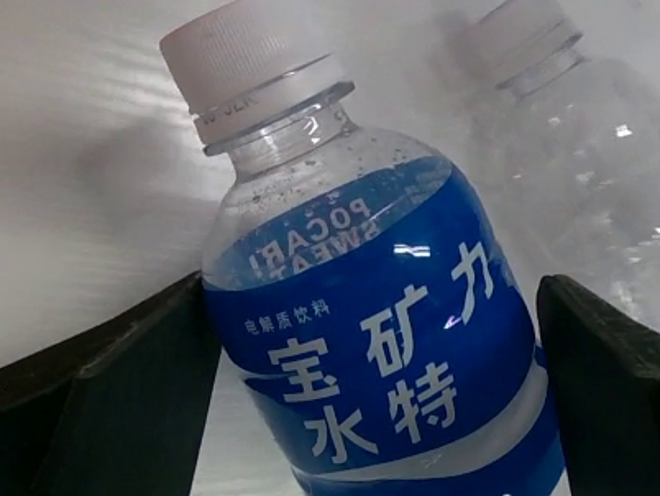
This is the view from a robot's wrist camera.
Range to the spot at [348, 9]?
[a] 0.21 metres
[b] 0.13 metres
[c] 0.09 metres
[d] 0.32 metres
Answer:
a
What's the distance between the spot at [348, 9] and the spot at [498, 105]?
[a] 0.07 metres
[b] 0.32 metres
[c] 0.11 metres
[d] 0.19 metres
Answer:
a
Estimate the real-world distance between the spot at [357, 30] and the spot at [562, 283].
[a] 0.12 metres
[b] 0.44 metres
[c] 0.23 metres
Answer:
a
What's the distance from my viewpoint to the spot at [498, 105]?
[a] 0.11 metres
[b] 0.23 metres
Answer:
b
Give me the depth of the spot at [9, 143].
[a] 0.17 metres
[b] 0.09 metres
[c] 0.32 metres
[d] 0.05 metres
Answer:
a
